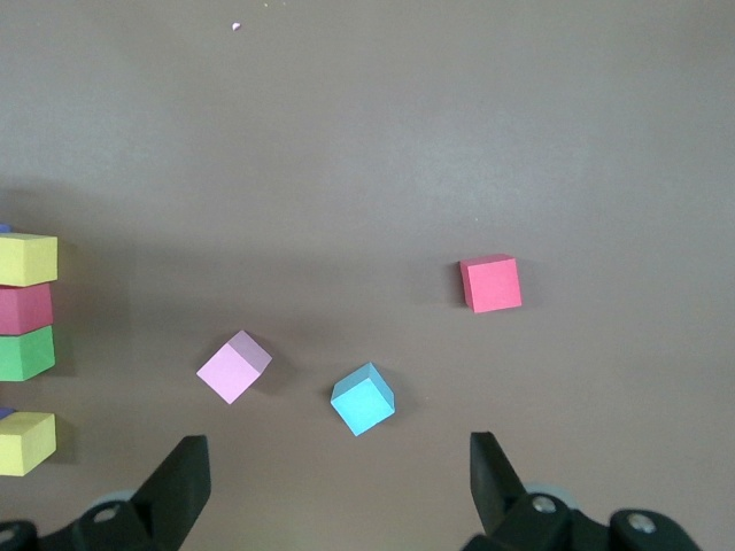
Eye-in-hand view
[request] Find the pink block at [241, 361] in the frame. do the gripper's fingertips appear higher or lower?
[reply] lower
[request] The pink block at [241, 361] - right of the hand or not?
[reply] no
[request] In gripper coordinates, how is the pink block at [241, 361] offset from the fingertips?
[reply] left: 147 mm, then down: 91 mm, then forward: 389 mm
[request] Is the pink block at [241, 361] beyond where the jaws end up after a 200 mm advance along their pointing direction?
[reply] yes
